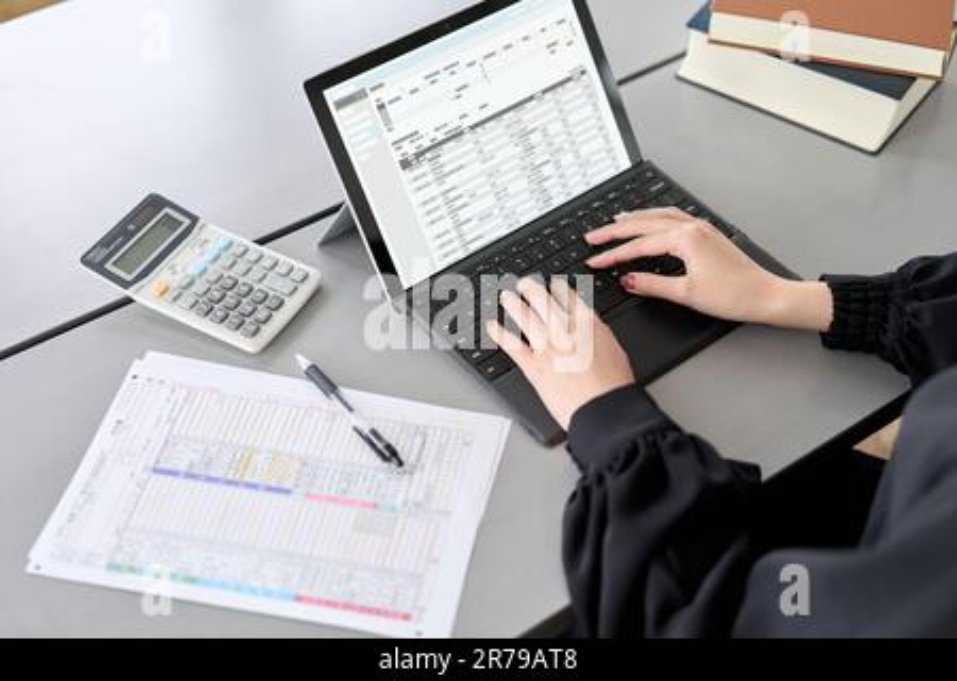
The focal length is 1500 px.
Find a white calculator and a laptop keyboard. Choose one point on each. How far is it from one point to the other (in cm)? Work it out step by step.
White calculator: at (203, 273), depth: about 118.9 cm
Laptop keyboard: at (564, 258), depth: about 119.7 cm
Difference in the image plane: about 28.8 cm
Depth difference = 119.7 - 118.9 = 0.8 cm
Straight-line distance = sqrt(difference in the image plane^2 + depth difference^2) = sqrt(28.8^2 + 0.8^2) = 28.8 cm
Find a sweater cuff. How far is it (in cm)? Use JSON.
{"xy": [613, 426], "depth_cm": 106.6}
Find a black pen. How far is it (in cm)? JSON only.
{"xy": [351, 413], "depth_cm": 111.7}
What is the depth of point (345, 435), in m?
1.104
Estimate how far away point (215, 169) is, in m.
1.319
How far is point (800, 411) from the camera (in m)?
1.114
